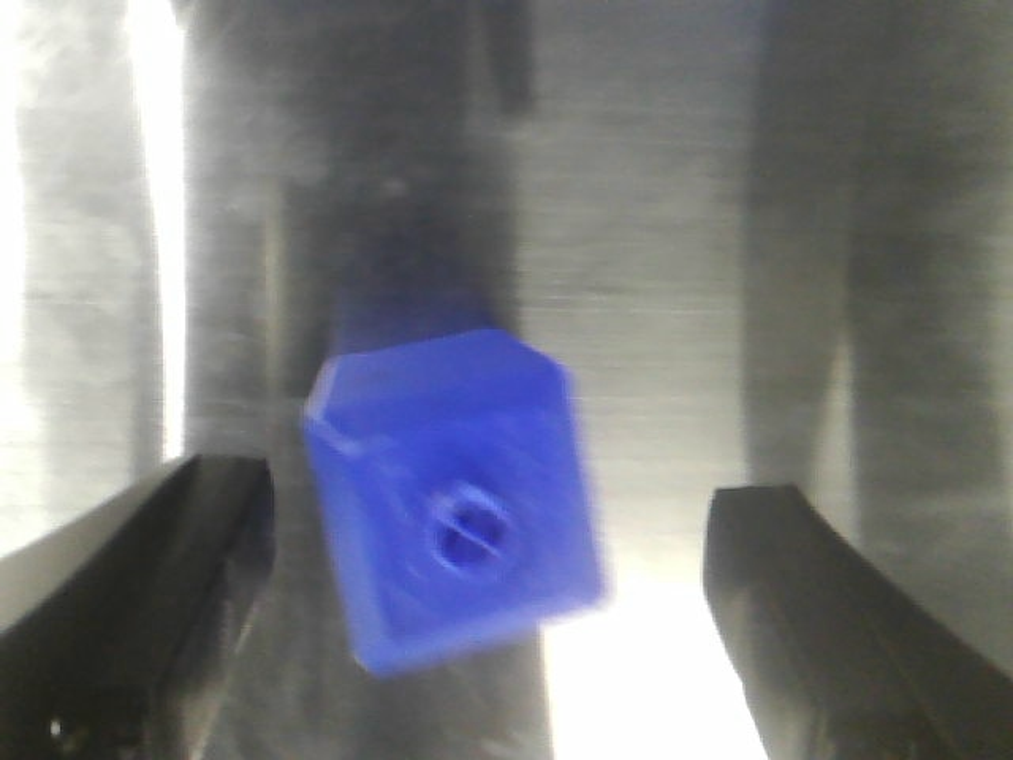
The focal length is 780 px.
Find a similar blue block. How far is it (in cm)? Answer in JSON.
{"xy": [440, 442], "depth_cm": 11.7}
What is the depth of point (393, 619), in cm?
12.2
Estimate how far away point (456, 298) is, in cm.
18.6
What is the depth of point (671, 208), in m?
0.193
